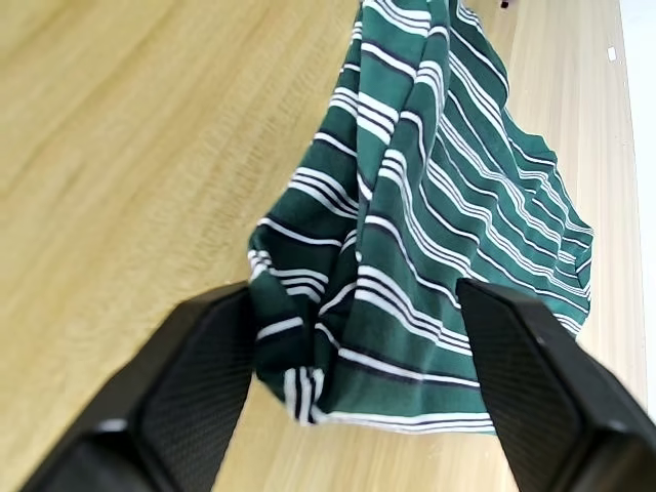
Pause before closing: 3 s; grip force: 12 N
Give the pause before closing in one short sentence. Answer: The pause before closing is 3 s.
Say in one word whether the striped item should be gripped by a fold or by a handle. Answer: Fold
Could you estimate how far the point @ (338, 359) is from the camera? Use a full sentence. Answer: Seen from the camera, the point @ (338, 359) lies at a depth of 9.1 cm.
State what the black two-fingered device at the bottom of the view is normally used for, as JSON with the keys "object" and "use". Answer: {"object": "gripper", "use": "grasping and holding things"}
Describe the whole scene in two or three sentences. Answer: A piece of dark green fabric with white stripes lies loosely bunched on a light wood-grain surface. Two black gripper fingers reach in from the bottom of the view, on either side of the near end of the fabric. A plain white area shows along the right edge.
